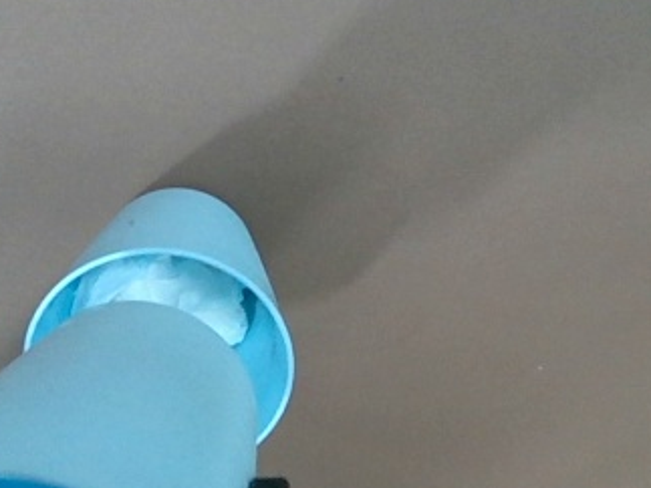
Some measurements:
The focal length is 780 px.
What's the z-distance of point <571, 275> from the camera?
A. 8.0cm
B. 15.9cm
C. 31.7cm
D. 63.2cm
C. 31.7cm
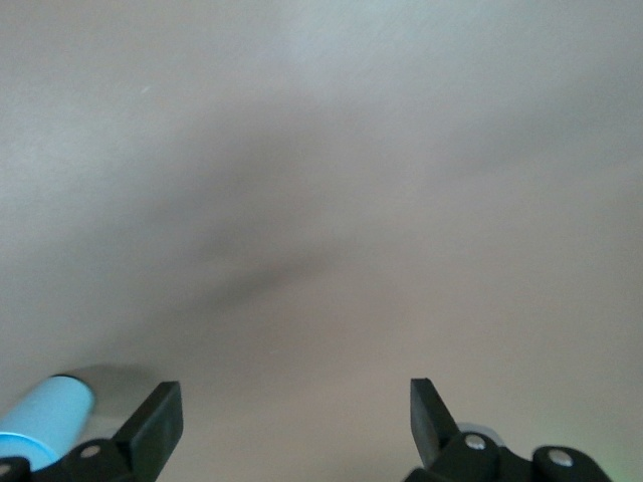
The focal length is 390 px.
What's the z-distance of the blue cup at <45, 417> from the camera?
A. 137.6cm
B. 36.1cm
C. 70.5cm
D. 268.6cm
B. 36.1cm
